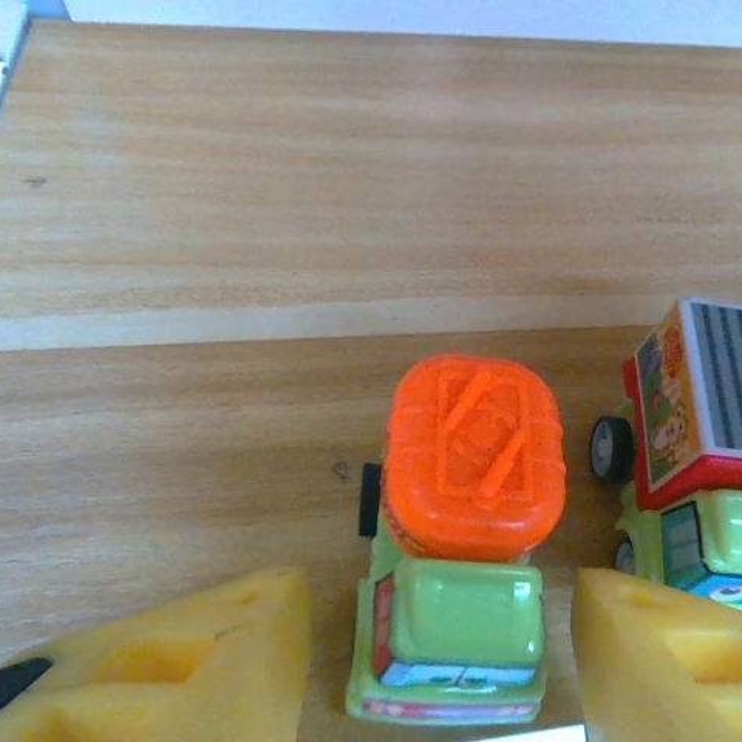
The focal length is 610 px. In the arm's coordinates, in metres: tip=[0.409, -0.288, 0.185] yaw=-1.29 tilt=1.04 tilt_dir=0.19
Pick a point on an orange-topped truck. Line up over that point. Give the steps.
Orange-topped truck: at (467, 526)
Spot straight below the gripper: (442, 597)
Offset right in the image ≈ -0.001 m
Offset up in the image ≈ 0.004 m
Image right, in the arm's axes = (cos(yaw), sin(yaw)) = (cos(-1.29), sin(-1.29)) = (0.277, -0.961)
Image up, in the arm's axes = (-sin(yaw), cos(yaw)) = (0.961, 0.277)
Move = offset right · image right + offset up · image up = -0.001 · (0.277, -0.961) + 0.004 · (0.961, 0.277) = (0.004, 0.002) m
Goal = tip + move = (0.409, -0.288) + (0.004, 0.002) = (0.413, -0.286) m
Length of the move = √(0.004² + 0.002²) = 0.004 m
Lined up before moving (within 0.02 m)? 0.004 < 0.02, so yes
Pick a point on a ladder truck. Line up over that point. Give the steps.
Ladder truck: at (730, 449)
Spot straight below the gripper: (442, 597)
Offset right in the image ≈ 0.037 m
Offset up in the image ≈ 0.016 m
Image right, in the arm's axes = (cos(yaw), sin(yaw)) = (cos(-1.29), sin(-1.29)) = (0.277, -0.961)
Image up, in the arm's axes = (-sin(yaw), cos(yaw)) = (0.961, 0.277)
Move = offset right · image right + offset up · image up = 0.037 · (0.277, -0.961) + 0.016 · (0.961, 0.277) = (0.026, -0.031) m
Goal = tip + move = (0.409, -0.288) + (0.026, -0.031) = (0.435, -0.319) m
Length of the move = √(0.026² + (-0.031)²) = 0.040 m
Lined up before moving (within 0.02 m)? 0.040 ≥ 0.02, so no
